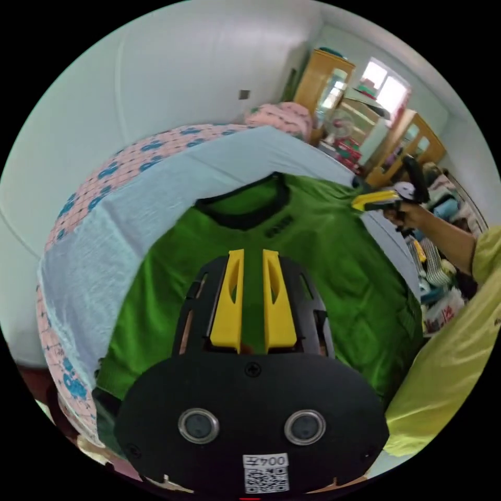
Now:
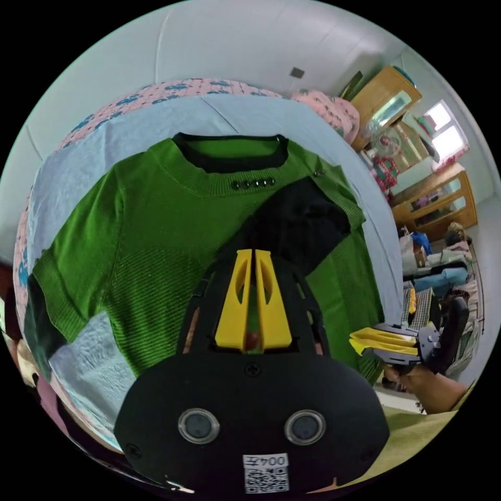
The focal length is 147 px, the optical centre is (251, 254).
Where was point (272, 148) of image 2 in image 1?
[275, 187]
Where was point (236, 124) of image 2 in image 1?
[235, 173]
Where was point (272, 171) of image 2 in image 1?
[287, 209]
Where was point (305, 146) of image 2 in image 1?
[293, 172]
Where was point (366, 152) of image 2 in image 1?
[324, 140]
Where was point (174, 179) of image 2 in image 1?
[221, 247]
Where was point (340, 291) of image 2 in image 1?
[370, 280]
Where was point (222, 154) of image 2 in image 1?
[244, 209]
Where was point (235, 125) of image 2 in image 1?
[235, 175]
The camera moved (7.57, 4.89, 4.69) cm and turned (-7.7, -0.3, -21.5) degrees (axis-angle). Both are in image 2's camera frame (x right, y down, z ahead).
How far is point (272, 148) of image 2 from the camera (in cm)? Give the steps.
Same point in image 1: (275, 187)
Lens distortion: too large to triangulate
Depth by eye ~ 25.4 cm
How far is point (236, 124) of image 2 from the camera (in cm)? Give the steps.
Same point in image 1: (235, 173)
Lens distortion: too large to triangulate
Depth by eye ~ 25.1 cm
